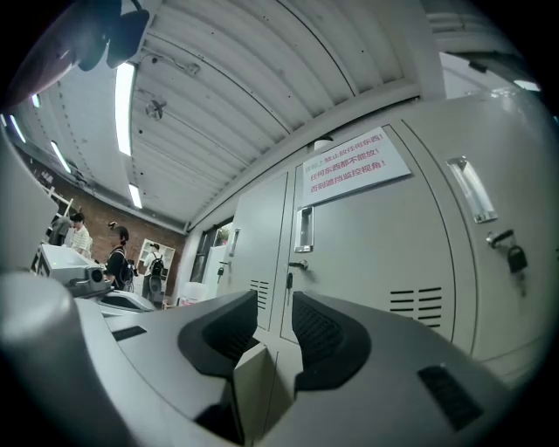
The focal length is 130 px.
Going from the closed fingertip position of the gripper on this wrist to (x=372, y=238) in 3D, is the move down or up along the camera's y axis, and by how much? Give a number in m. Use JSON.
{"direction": "up", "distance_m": 0.034}

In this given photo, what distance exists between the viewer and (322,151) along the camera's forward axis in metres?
0.301

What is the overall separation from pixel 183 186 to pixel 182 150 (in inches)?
38.55

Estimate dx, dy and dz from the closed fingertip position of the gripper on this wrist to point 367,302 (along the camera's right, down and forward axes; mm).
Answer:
(124, 47, 28)

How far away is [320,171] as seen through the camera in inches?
10.94

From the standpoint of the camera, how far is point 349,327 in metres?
0.049

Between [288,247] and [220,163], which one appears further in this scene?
[220,163]

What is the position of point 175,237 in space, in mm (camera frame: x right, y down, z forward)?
(-3449, 441, 3871)

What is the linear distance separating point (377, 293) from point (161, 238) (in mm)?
5174

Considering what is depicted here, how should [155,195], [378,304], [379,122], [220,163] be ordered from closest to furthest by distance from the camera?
1. [378,304]
2. [379,122]
3. [220,163]
4. [155,195]

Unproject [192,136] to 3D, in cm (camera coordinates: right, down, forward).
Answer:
(-104.5, -110.5, 129.2)

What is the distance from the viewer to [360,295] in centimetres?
14.4

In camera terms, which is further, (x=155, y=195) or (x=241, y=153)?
(x=155, y=195)

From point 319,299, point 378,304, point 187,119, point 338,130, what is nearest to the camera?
point 319,299

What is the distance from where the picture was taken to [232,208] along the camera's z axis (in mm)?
2351

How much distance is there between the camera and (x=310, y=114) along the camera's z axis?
102.5 cm

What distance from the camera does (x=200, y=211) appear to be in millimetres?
3218

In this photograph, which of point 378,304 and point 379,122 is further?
point 379,122

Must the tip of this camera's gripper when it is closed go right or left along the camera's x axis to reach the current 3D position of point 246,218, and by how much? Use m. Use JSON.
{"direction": "left", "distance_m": 0.095}

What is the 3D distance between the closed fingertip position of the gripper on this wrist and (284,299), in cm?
14.6

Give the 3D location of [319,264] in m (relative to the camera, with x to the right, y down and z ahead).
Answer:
(0.070, 0.066, 0.205)

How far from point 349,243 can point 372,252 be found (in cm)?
3.6

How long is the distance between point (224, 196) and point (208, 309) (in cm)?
236.0

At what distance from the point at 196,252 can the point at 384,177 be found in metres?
4.346

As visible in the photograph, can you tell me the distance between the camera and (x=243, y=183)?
1803 mm

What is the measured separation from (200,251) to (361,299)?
4116 mm

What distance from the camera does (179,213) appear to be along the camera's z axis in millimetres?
3450
